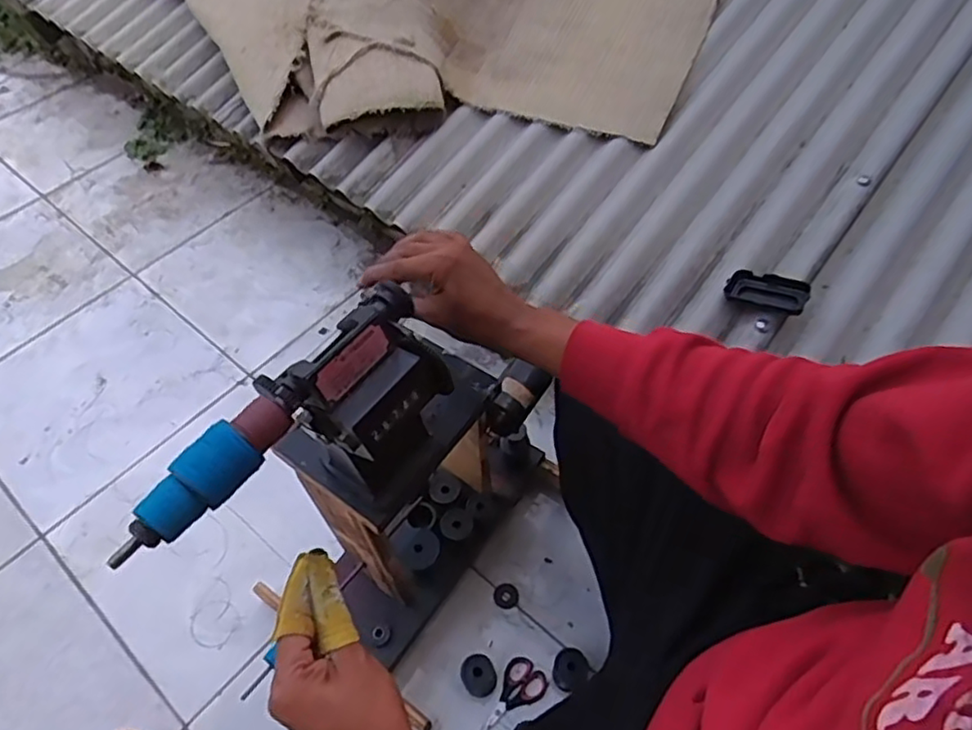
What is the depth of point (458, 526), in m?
0.87
